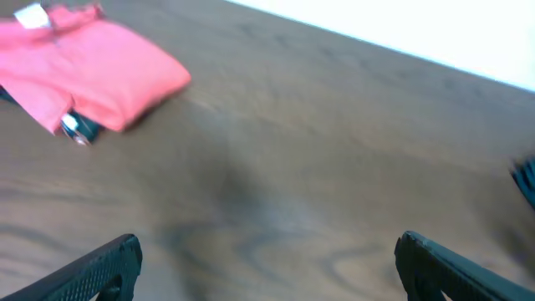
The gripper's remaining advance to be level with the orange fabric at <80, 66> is 290 mm.
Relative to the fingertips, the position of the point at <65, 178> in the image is higher.
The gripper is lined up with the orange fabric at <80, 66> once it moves 246 mm to the left and 17 mm up.
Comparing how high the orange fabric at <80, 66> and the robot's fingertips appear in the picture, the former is higher.
